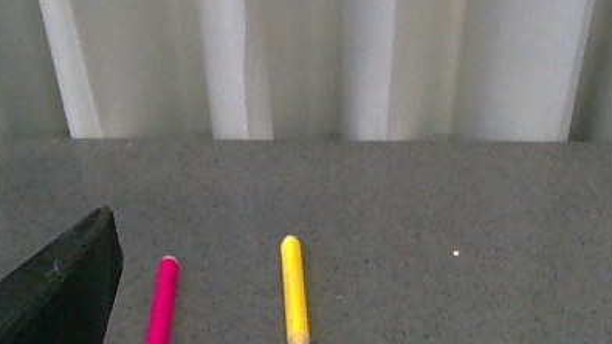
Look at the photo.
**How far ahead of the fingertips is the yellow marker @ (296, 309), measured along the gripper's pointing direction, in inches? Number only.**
8.9

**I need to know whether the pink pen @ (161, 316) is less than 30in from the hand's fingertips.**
yep

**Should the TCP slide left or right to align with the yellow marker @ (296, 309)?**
left

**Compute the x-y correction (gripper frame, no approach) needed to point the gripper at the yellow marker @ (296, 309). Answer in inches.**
left: 0.8 / down: 11.1

